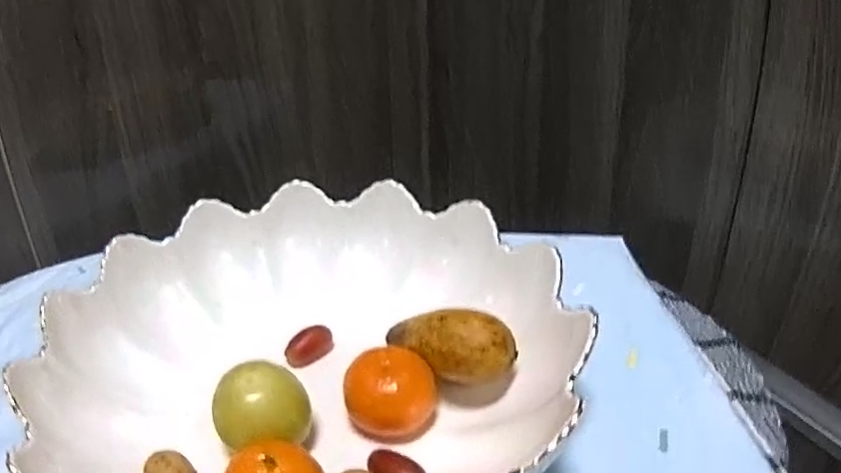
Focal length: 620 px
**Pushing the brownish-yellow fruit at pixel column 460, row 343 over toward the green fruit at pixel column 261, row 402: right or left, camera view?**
left

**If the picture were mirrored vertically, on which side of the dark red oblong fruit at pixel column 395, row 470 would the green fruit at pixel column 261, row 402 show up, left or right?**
left

